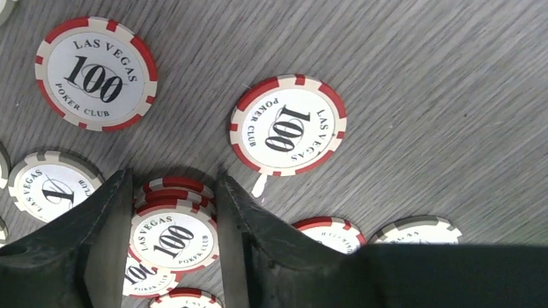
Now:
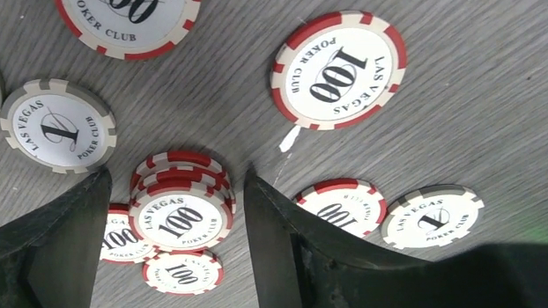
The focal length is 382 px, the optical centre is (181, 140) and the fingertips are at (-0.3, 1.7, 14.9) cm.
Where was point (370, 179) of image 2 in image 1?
[344, 215]
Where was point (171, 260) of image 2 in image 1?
[173, 303]
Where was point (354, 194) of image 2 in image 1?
[331, 231]
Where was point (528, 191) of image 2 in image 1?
[503, 217]
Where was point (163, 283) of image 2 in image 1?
out of view
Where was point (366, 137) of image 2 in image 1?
[329, 178]
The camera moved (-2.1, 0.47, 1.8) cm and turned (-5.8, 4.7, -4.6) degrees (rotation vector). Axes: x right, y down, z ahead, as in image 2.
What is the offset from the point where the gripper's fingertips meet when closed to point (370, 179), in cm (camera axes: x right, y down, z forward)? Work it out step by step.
Match in image 1: (344, 215)
Lens distortion: small
With the camera's turn undone = (344, 215) rotated by (5.8, -4.7, 4.6) degrees = (301, 185)
Shift in x = 301 - 370 = -69 px
Pixels from centre = 301 - 181 = 120 px
Depth = (focal length · move right - pixels from centre · move ahead) / shift = (382 · (-2.1) - 120 · 1.8) / (-69) = (-802.2 - 216) / (-69) = -1018.2 / (-69) = 14.8 cm
Right of the camera = (x - centre x) · depth / focal length = (370 - 181) · 14.8 / 382 = 7.3 cm
Down from the camera = (y - centre y) · depth / focal length = (179 - 140) · 14.8 / 382 = 1.5 cm
From the fingertips = (right, down, depth) - fingertips = (7.3, 1.5, 14.8) - (-0.3, 1.7, 14.9) = (7.6, -0.2, -0.1) cm
Between the fingers? no
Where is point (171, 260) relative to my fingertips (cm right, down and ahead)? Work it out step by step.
Match in image 1: (173, 303)
Lens distortion: small
With the camera's turn undone = (173, 303) rotated by (5.8, -4.7, 4.6) degrees = (131, 258)
Shift in x = 131 - 171 = -40 px
Pixels from centre = 131 - 181 = -50 px
Depth = (focal length · move right - pixels from centre · move ahead) / shift = (382 · (-2.1) - (-50) · 1.8) / (-40) = (-802.2 - (-90)) / (-40) = -712.2 / (-40) = 17.8 cm
Right of the camera = (x - centre x) · depth / focal length = (171 - 181) · 17.8 / 382 = -0.5 cm
Down from the camera = (y - centre y) · depth / focal length = (260 - 140) · 17.8 / 382 = 5.6 cm
From the fingertips = (right, down, depth) - fingertips = (-0.5, 5.6, 17.8) - (-0.3, 1.7, 14.9) = (-0.2, 3.9, 2.9) cm
Between the fingers? no
